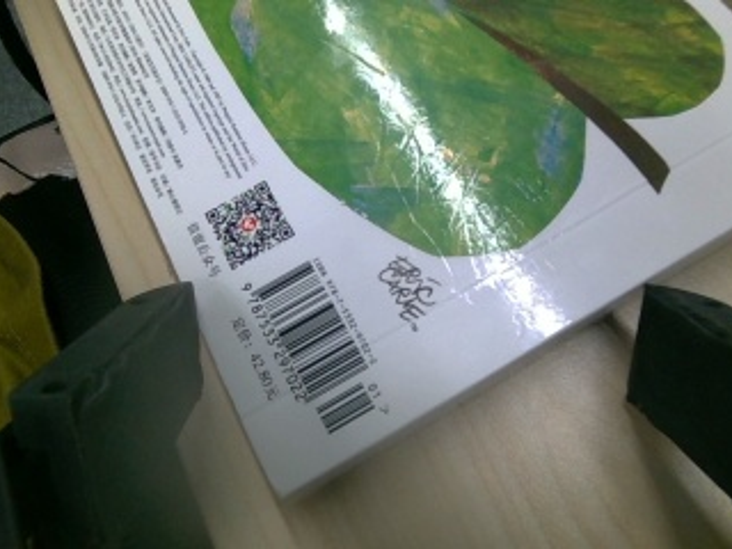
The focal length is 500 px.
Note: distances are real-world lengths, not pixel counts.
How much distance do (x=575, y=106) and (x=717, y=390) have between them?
0.193 ft

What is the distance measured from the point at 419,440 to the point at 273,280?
1.77 inches

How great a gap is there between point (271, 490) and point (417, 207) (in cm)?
6.4

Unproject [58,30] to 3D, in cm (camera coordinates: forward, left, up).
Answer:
(16.5, 10.2, 8.1)

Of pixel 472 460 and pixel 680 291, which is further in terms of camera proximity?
pixel 472 460

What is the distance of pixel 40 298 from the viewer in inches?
6.52

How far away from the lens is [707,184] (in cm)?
9.0

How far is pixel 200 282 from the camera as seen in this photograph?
102 mm

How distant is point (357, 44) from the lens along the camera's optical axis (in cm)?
11.3

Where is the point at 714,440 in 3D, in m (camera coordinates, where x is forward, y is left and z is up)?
(0.067, -0.047, -0.023)

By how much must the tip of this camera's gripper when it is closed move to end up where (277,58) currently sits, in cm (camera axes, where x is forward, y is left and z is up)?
(0.4, 3.0, 5.7)

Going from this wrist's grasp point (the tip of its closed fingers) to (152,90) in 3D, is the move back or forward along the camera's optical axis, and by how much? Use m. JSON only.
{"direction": "forward", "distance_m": 0.030}

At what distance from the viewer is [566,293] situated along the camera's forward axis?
0.084m

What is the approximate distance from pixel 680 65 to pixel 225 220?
0.317 feet

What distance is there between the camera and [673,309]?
0.235 ft

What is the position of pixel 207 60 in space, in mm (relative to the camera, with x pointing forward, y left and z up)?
(133, 43, 58)

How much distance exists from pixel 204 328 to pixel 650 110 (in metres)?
0.097

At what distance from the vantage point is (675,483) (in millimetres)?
92

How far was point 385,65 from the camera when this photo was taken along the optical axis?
0.109 meters

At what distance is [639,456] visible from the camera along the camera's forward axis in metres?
0.094

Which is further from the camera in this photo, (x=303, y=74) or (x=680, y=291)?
(x=303, y=74)

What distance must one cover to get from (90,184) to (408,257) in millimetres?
99

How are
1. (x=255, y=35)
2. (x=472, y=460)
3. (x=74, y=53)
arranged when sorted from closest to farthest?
(x=472, y=460)
(x=255, y=35)
(x=74, y=53)

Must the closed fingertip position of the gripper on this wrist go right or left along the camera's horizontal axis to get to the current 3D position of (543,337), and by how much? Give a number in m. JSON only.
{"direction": "right", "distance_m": 0.020}

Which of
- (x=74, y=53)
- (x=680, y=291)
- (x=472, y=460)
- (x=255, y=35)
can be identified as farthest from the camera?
(x=74, y=53)

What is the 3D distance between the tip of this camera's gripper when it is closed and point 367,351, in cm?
2.1

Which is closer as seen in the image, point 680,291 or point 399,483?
point 680,291
